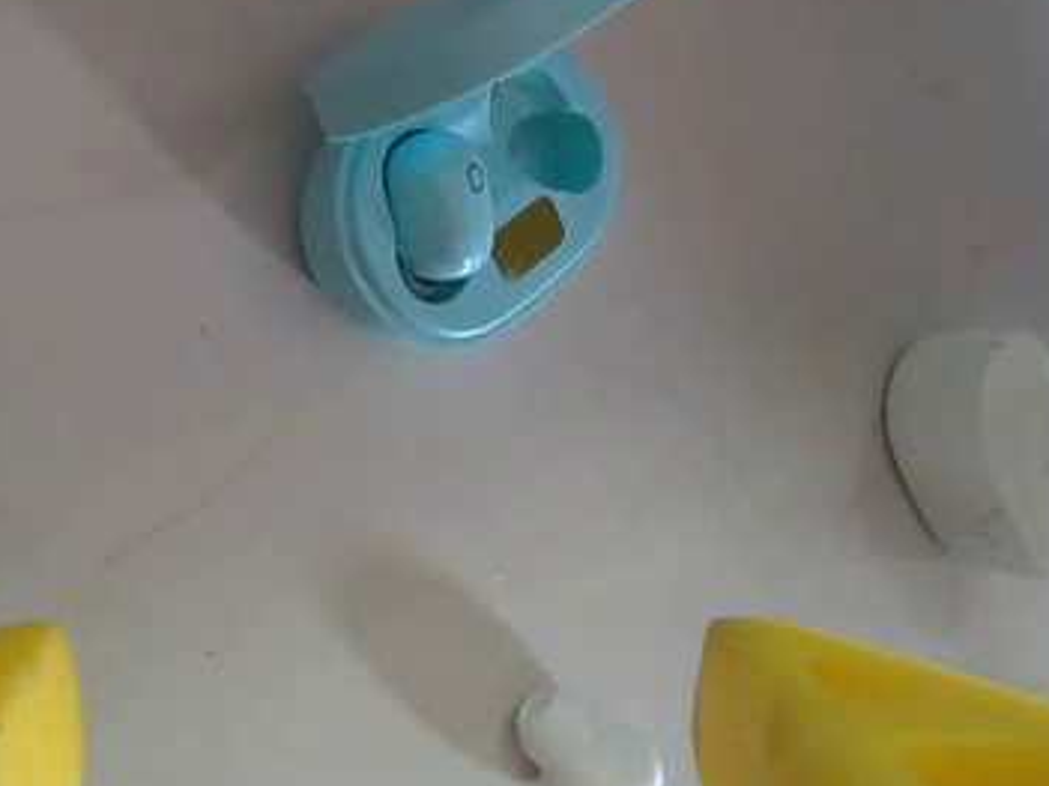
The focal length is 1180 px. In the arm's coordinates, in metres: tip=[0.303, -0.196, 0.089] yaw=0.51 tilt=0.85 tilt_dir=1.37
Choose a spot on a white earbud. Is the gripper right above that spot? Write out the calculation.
White earbud: pixel (587, 760)
Where the gripper would land: (53, 587)
Offset right in the image: about 0.087 m
Offset up in the image: about -0.034 m
Image right, in the arm's axes = (cos(yaw), sin(yaw)) = (cos(0.51), sin(0.51)) = (0.873, 0.488)
Image up, in the arm's axes = (-sin(yaw), cos(yaw)) = (-0.488, 0.873)
Move = offset right * image right + offset up * image up = 0.087 * (0.873, 0.488) + (-0.034) * (-0.488, 0.873) = (0.093, 0.013) m
New position = tip + move = (0.303, -0.196) + (0.093, 0.013) = (0.396, -0.183) m
Length of the move = sqrt(0.093^2 + 0.013^2) = 0.094 m
Lined up (within 0.02 m)? 0.094 >= 0.02, so no
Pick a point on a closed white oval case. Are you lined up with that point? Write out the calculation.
Closed white oval case: pixel (990, 449)
Where the gripper would land: (53, 587)
Offset right in the image: about 0.190 m
Offset up in the image: about 0.014 m
Image right, in the arm's axes = (cos(yaw), sin(yaw)) = (cos(0.51), sin(0.51)) = (0.873, 0.488)
Image up, in the arm's axes = (-sin(yaw), cos(yaw)) = (-0.488, 0.873)
Move = offset right * image right + offset up * image up = 0.190 * (0.873, 0.488) + 0.014 * (-0.488, 0.873) = (0.159, 0.105) m
New position = tip + move = (0.303, -0.196) + (0.159, 0.105) = (0.462, -0.091) m
Length of the move = sqrt(0.159^2 + 0.105^2) = 0.191 m
Lined up (within 0.02 m)? 0.191 >= 0.02, so no
